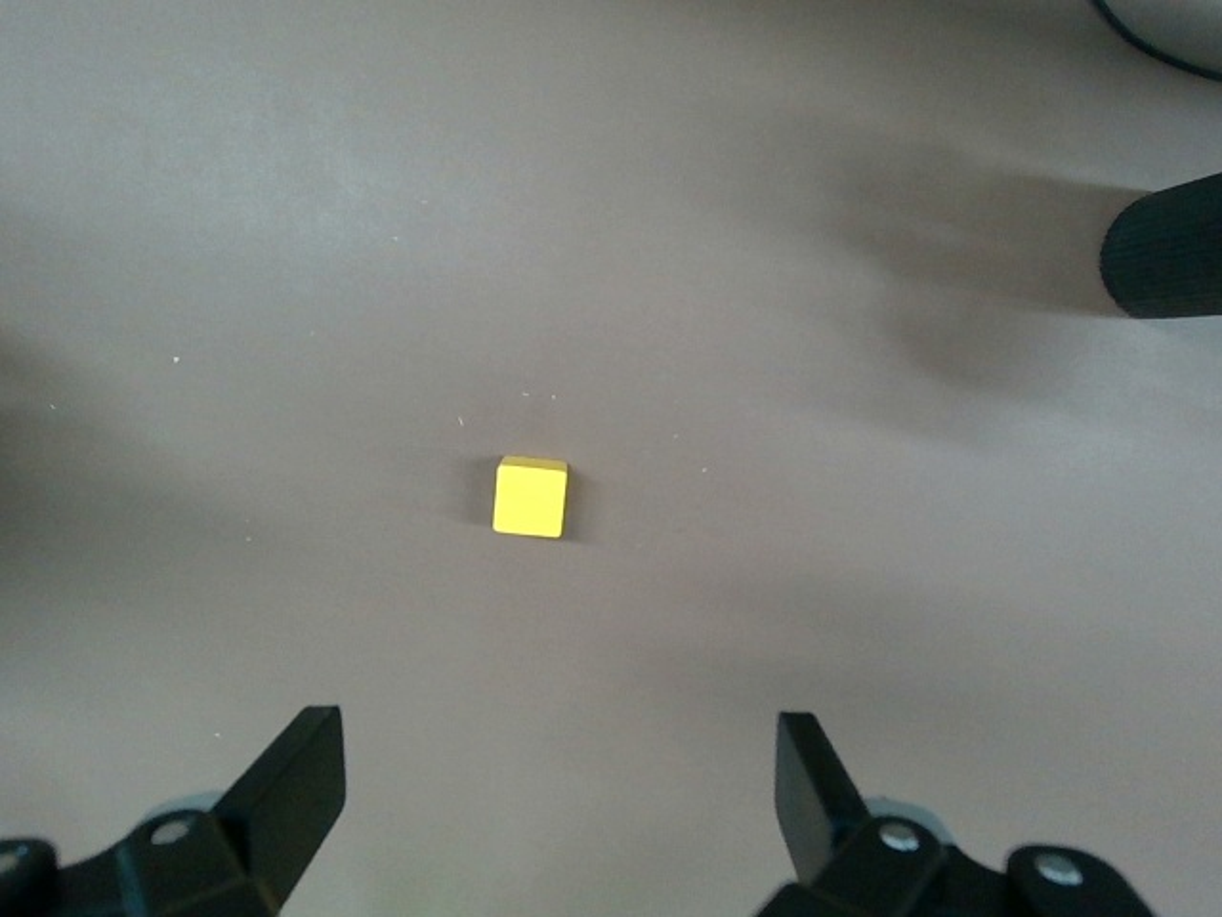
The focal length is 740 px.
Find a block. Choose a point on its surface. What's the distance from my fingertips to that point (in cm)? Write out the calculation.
Where the fingertips would meet: at (567, 730), depth ≈ 16.4 cm
Block: at (531, 486), depth ≈ 53.2 cm
Ahead = object depth − fingertip depth = 53.2 − 16.4 = 36.8 cm
Right of the fingertips ≈ -5.0 cm
Down from the fingertips ≈ -4.2 cm
Total distance = √(ahead² + right² + down²) = √(36.8² + (-5.0)² + (-4.2)²) = 37.4 cm
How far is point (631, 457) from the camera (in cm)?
58.0
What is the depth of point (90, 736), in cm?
60.2
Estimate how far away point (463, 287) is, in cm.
55.7
